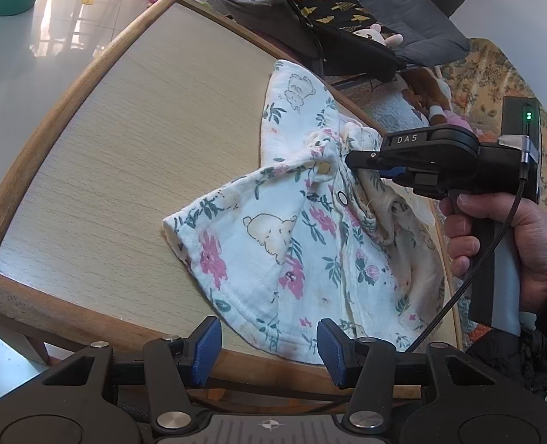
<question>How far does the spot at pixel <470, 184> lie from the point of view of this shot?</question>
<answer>22.0 centimeters.</answer>
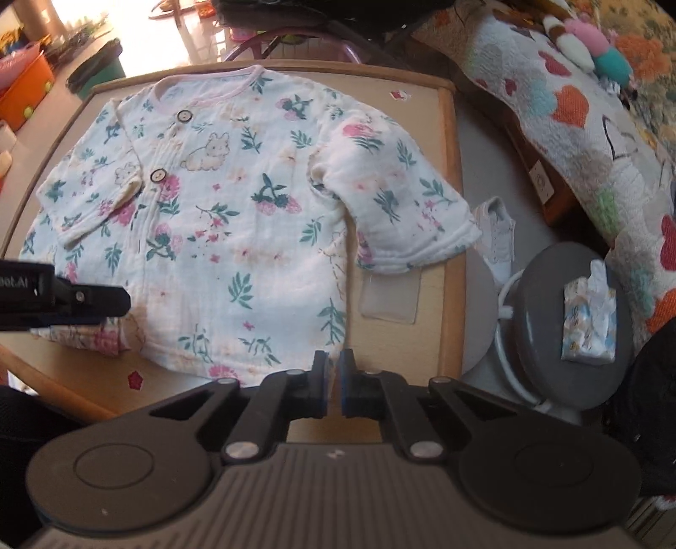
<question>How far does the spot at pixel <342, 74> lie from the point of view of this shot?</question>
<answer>27.7 centimeters.</answer>
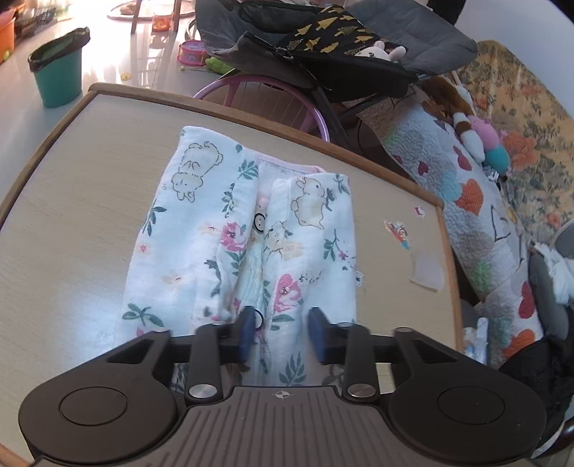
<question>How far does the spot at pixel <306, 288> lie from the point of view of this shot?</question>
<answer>18.3 centimeters.</answer>
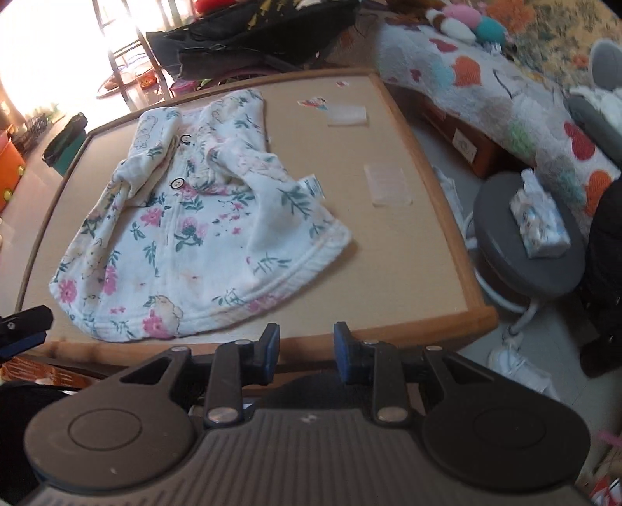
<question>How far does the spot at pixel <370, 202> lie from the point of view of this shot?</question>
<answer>23.7 centimeters.</answer>
